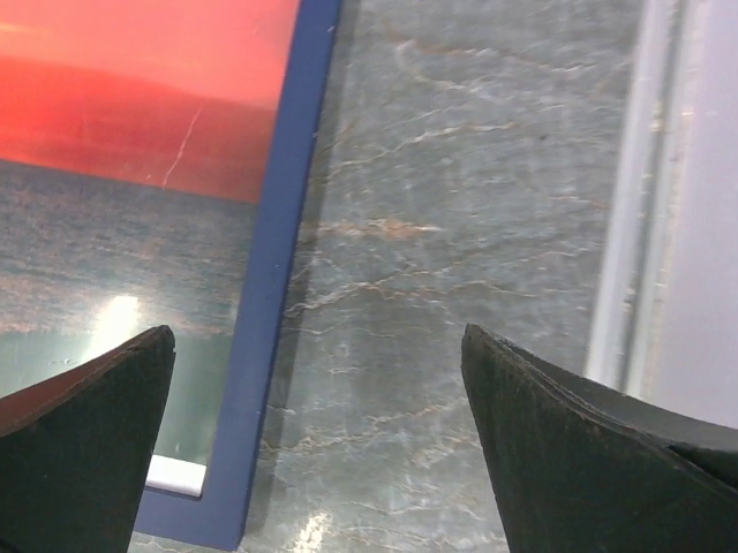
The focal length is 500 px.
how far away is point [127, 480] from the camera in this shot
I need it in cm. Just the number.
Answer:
10.9
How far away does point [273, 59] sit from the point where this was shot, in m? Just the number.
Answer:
0.267
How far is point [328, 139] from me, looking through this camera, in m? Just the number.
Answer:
0.268
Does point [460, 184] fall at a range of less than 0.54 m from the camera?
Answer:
Yes
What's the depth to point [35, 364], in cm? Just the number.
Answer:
24.6
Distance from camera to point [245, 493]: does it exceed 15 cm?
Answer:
Yes
